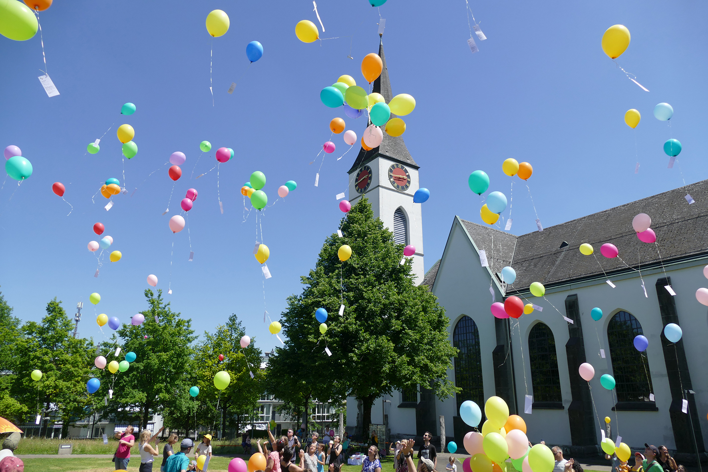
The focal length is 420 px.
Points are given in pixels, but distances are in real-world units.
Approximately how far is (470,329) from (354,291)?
973cm

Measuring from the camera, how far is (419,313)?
20.9 metres

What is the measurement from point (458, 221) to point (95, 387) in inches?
926

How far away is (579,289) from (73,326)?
34555 mm

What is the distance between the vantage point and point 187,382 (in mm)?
31703

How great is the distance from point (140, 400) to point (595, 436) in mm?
27115

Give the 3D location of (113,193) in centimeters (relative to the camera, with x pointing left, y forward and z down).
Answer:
(649, 1129, -114)

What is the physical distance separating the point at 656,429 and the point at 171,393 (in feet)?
94.1

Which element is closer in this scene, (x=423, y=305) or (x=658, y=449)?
(x=658, y=449)

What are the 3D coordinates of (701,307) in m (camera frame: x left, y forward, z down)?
(-14.68, 17.67, 3.02)

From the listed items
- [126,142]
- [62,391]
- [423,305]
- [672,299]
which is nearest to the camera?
[126,142]

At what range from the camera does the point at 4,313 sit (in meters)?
49.1

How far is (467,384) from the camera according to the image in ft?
83.9

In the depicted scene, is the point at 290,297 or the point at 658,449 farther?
the point at 290,297

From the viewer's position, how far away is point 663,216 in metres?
21.9

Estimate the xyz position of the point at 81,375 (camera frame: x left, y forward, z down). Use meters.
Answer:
(20.12, 30.89, 10.29)

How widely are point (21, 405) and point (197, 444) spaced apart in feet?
40.2

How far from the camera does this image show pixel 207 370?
3391cm

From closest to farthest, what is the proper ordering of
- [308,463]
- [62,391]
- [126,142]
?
[308,463]
[126,142]
[62,391]

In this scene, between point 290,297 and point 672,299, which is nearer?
point 672,299

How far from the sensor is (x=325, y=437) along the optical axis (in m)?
16.5

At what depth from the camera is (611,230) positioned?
23.7 metres

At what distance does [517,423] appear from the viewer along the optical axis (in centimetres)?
629
